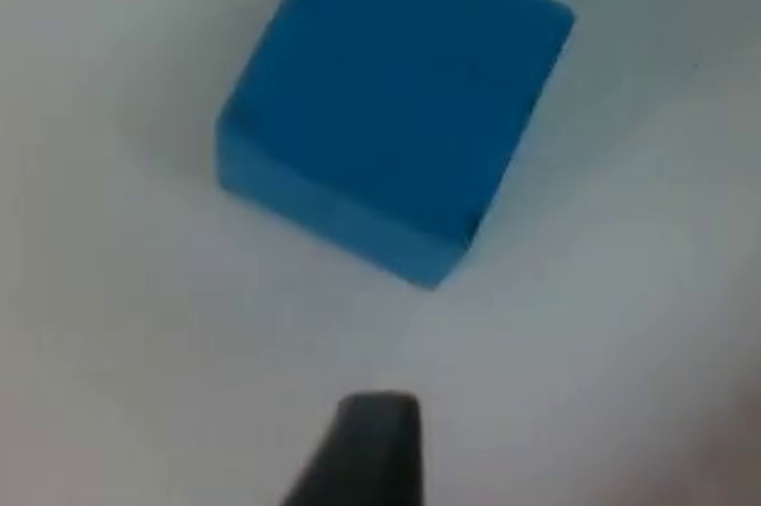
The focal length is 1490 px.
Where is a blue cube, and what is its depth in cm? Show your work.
Pixel: (387, 93)
Endpoints: (266, 31), (511, 155)
Size in the image = sqrt((511 - 266)**2 + (155 - 31)**2) = 275 px
Physical size ~ 4.9 cm
Distance from the camera = focal length * physical size / size in the image = 1490 * 4.9 / 275 = 26.5 cm
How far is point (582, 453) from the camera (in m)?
0.296
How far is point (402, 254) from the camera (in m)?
0.279
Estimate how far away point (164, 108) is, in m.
0.306
